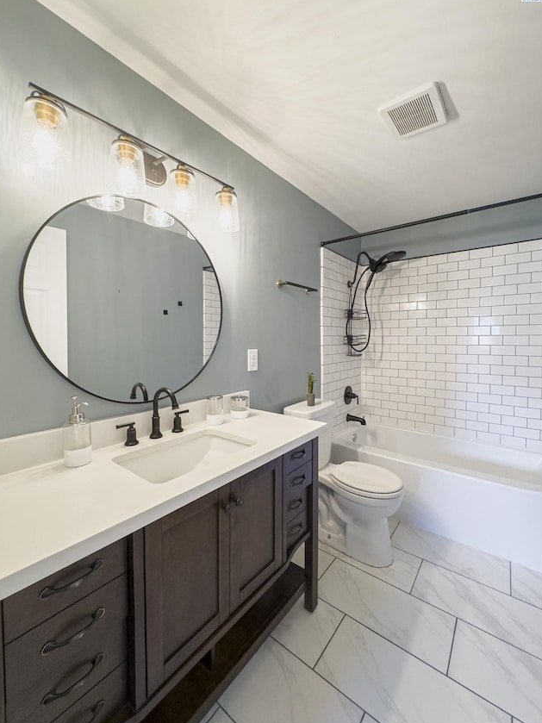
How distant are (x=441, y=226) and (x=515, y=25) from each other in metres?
1.79

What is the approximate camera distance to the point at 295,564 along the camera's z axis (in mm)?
1696

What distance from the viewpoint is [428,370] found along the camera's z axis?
2781 millimetres

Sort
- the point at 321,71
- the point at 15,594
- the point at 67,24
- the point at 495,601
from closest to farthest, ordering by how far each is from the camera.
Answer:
the point at 15,594 < the point at 67,24 < the point at 321,71 < the point at 495,601

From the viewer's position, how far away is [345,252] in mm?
2785

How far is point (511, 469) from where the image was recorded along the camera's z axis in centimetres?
234

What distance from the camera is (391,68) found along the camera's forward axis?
1209 mm

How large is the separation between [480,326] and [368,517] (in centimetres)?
187

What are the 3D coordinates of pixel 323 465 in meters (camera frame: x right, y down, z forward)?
(0.37, 0.72, 2.06)

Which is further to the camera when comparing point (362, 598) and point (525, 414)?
point (525, 414)

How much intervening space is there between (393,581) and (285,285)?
1.89m

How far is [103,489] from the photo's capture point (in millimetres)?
811

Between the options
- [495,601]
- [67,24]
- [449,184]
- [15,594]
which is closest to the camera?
[15,594]

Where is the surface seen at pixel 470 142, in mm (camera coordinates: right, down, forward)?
(1095, -1200, 1640)

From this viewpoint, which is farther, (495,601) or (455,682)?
(495,601)

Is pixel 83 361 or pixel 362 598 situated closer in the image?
pixel 83 361

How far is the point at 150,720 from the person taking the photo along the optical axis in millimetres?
923

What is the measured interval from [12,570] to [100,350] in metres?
0.77

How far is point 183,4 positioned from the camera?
0.99m

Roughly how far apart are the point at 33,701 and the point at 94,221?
1325mm

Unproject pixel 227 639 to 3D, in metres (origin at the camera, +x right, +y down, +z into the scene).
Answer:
(-0.17, 1.11, 1.18)

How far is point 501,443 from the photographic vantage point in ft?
8.01

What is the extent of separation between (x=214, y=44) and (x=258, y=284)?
1006 mm
